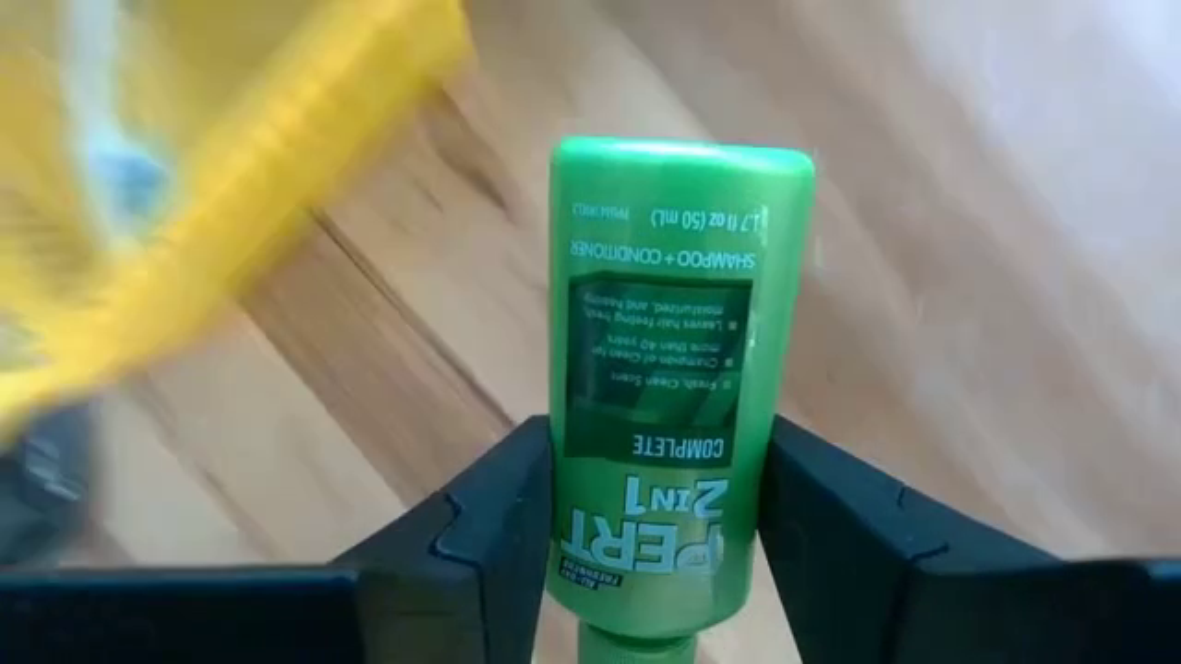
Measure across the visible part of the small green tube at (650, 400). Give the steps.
True size: about 3.4 cm
Edge pixels: (551, 400), (774, 402)
Apparent size = sqrt((774 - 551)^2 + (402 - 400)^2) = 223 px
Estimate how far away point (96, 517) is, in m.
0.19
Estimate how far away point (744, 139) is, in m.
0.15
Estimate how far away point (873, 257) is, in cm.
15.2
